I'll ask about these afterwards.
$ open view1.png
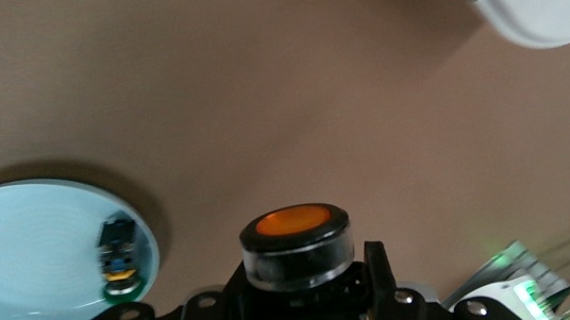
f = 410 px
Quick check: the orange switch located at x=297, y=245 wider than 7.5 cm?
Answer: no
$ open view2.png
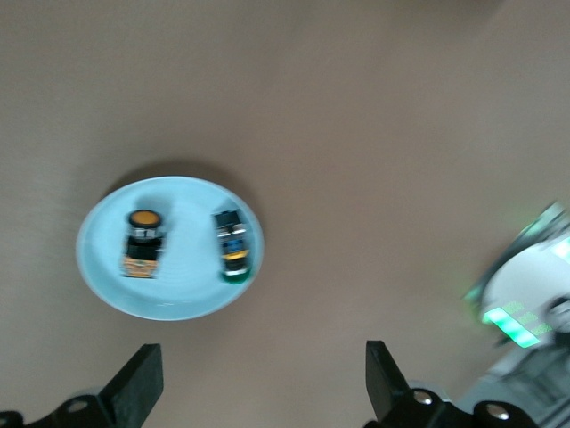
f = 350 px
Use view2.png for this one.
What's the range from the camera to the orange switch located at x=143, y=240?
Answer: The camera is 33.6 cm from the orange switch located at x=143, y=240.
